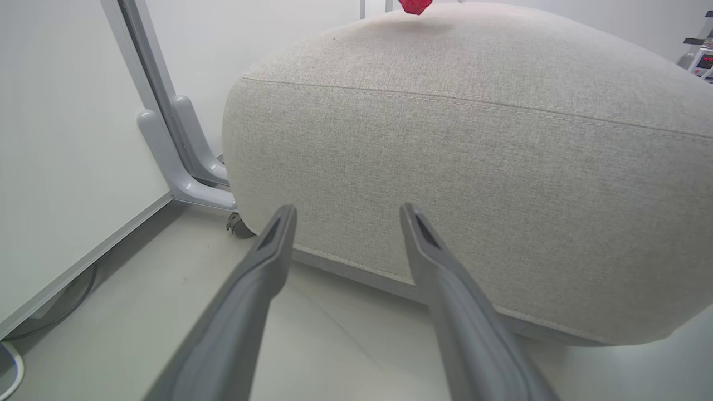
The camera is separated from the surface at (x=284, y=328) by 41.0 centimeters.
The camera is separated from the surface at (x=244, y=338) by 6.4 centimeters.
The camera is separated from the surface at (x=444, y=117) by 22.9 centimeters.
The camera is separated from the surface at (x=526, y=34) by 29.3 centimeters.
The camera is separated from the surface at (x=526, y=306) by 28.1 centimeters.
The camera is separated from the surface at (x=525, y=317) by 29.2 centimeters.
